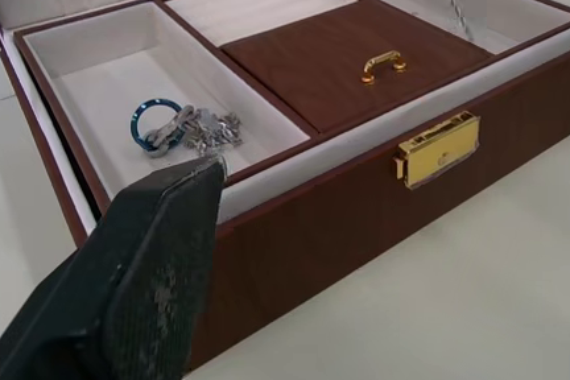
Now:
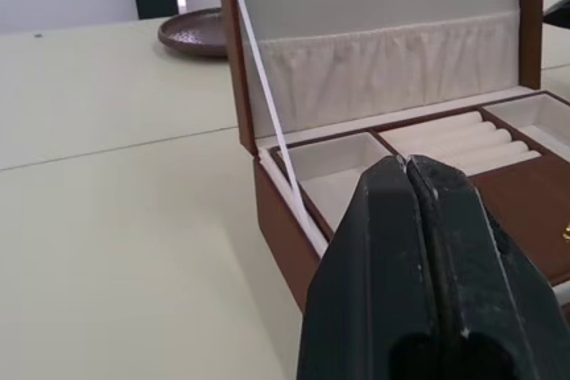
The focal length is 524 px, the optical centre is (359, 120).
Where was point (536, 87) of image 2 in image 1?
out of view
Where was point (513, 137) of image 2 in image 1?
out of view
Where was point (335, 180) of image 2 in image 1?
[118, 69]
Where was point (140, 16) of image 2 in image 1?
out of view
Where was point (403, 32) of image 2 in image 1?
out of view
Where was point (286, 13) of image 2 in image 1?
out of view
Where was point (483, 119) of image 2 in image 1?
out of view
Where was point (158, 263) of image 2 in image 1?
out of view
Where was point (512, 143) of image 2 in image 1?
out of view
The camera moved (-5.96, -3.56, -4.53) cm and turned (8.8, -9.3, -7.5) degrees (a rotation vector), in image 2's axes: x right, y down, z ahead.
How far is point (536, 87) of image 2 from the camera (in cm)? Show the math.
In image 1: out of view, so can't triangulate
Estimated depth ≈ 39.8 cm
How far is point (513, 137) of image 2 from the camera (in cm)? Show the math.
In image 1: out of view, so can't triangulate
Estimated depth ≈ 32.6 cm
